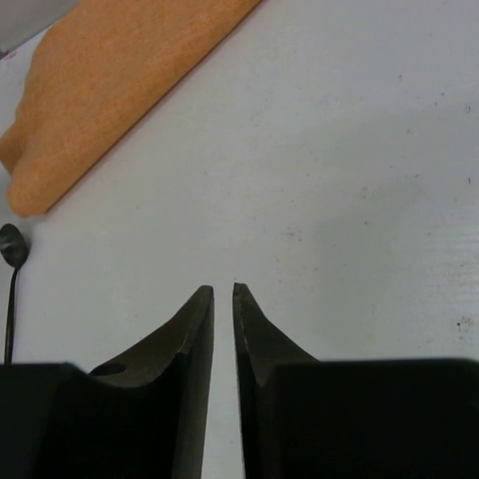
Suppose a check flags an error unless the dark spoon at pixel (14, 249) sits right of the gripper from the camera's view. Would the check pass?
No.
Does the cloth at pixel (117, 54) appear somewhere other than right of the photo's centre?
Yes.
